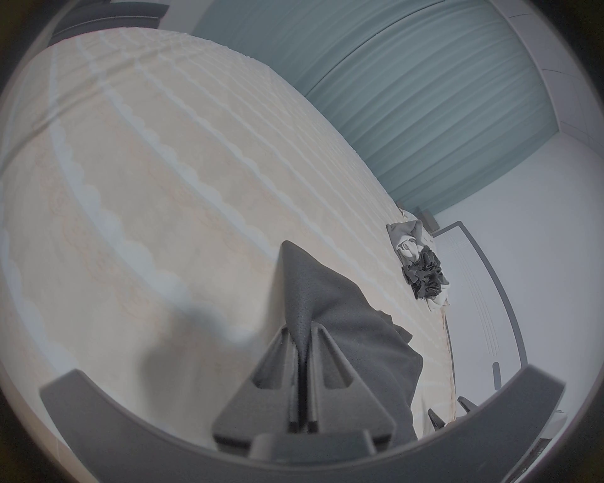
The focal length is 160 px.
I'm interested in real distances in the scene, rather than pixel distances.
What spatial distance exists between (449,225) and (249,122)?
5.790 feet

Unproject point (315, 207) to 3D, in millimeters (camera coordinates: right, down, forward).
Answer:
(23, -51, 239)

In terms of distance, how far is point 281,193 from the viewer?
0.195 meters

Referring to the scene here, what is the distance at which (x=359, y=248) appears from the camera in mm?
279

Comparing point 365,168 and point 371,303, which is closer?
point 371,303

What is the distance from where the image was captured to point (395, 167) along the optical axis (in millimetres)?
1303

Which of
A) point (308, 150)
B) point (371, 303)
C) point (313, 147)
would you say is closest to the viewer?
point (371, 303)

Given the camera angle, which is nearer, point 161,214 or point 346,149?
point 161,214

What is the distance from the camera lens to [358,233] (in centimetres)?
30.9

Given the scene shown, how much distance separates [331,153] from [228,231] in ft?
1.565

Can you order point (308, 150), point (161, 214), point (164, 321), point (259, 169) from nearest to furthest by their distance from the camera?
point (164, 321), point (161, 214), point (259, 169), point (308, 150)

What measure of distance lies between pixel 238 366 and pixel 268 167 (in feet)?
0.692

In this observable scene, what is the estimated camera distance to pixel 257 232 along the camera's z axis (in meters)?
0.144

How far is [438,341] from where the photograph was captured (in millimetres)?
501

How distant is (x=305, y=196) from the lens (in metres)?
0.231

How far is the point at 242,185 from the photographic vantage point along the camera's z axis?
0.155 metres

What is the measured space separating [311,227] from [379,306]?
0.174m

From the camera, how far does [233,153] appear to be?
0.167 meters

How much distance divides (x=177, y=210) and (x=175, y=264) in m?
0.041

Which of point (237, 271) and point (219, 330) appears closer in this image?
point (219, 330)

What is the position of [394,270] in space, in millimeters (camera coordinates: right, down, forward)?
(242, 76, 384)

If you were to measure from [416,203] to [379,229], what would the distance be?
1455mm

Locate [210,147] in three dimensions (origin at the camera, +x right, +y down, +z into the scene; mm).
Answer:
(-96, -100, 146)
